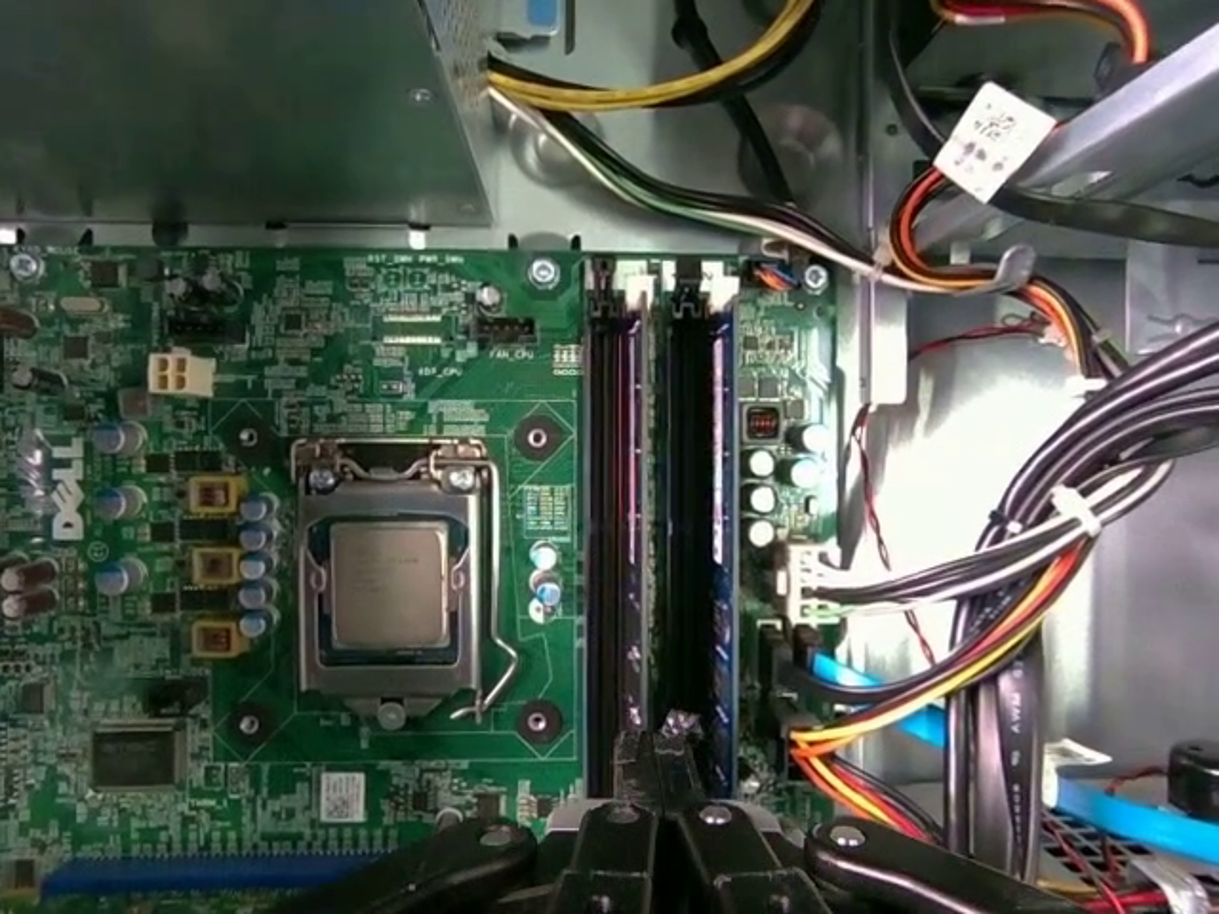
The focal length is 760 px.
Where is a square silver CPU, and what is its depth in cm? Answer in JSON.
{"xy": [385, 581], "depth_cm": 19.3}
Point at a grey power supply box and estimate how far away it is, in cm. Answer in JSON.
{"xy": [231, 115], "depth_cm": 13.9}
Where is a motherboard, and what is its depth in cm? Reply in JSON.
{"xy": [288, 307], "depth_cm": 19.7}
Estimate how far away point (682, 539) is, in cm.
19.7
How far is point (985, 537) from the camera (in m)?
0.166
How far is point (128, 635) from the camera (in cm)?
19.5
